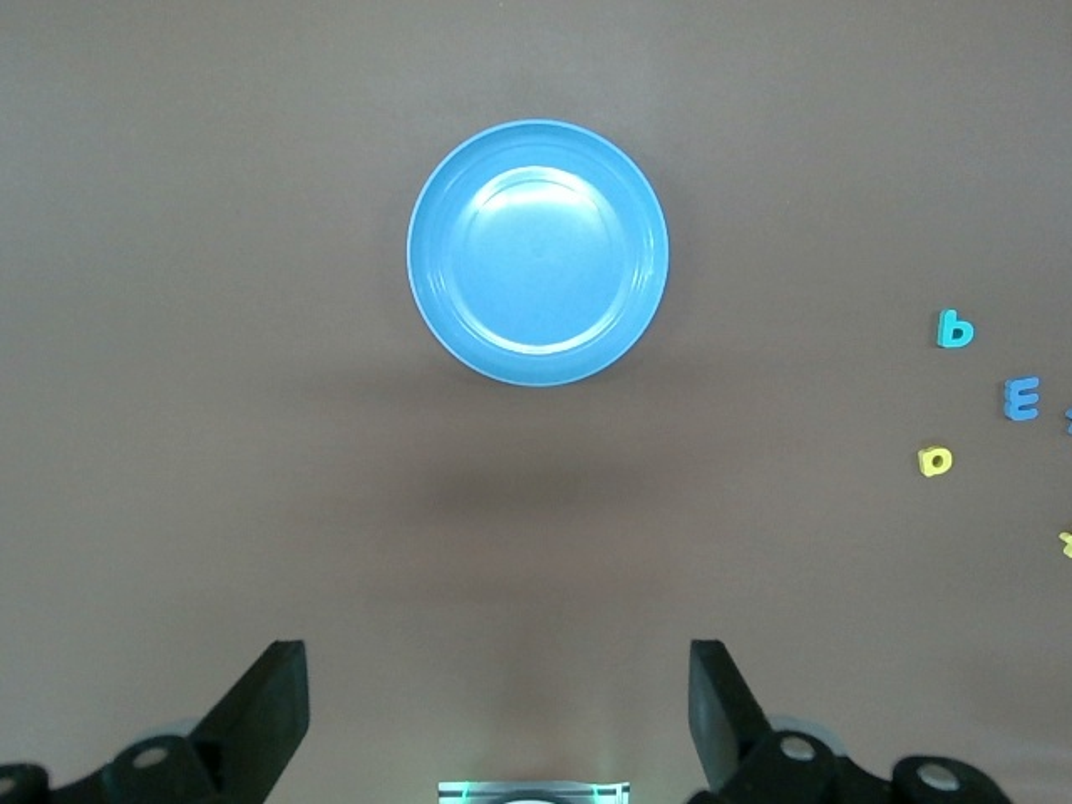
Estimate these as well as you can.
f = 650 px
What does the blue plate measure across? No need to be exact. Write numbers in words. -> Twenty centimetres.
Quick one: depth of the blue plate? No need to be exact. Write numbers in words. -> Fifty-one centimetres.
